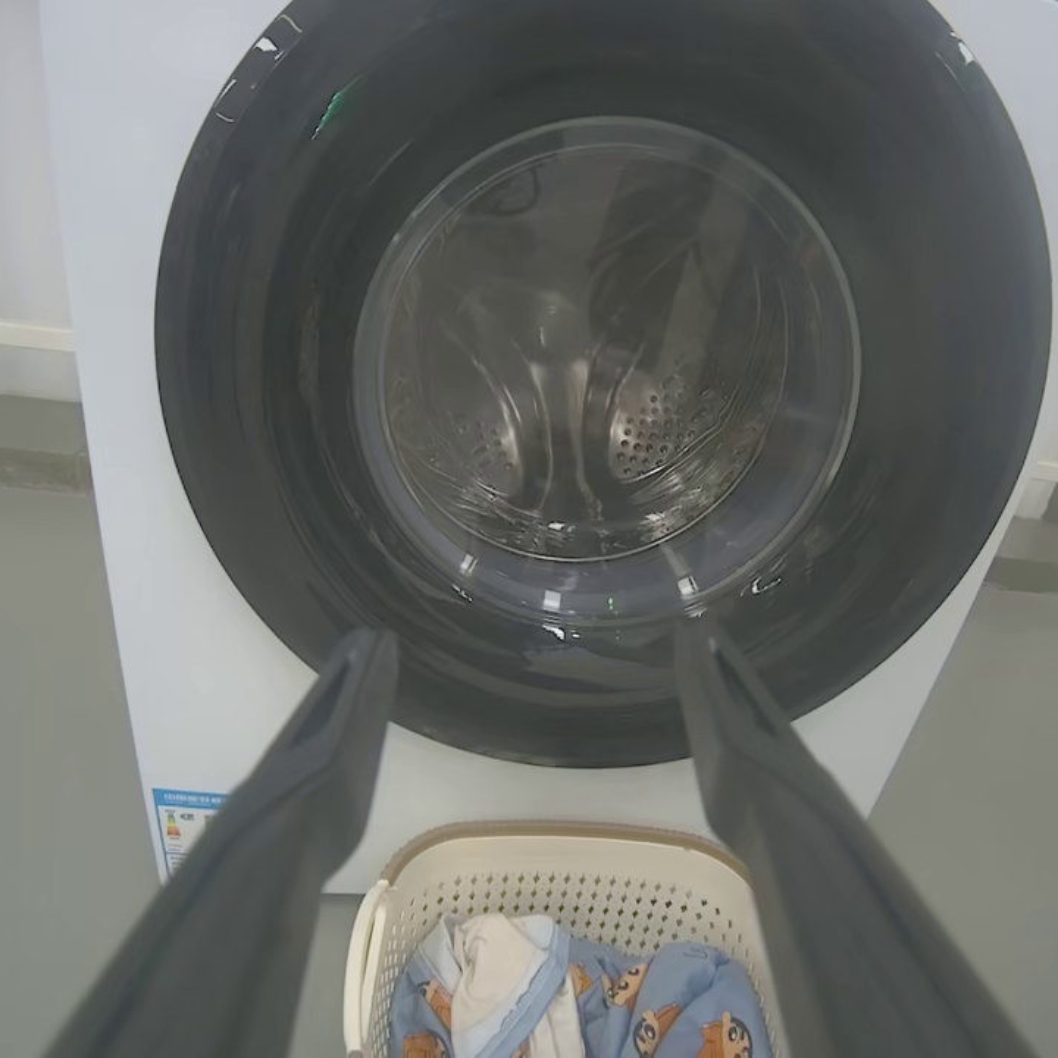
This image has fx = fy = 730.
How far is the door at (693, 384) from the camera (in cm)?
39.3
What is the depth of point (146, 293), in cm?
38.0
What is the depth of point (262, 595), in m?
0.44
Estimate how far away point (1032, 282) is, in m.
0.37
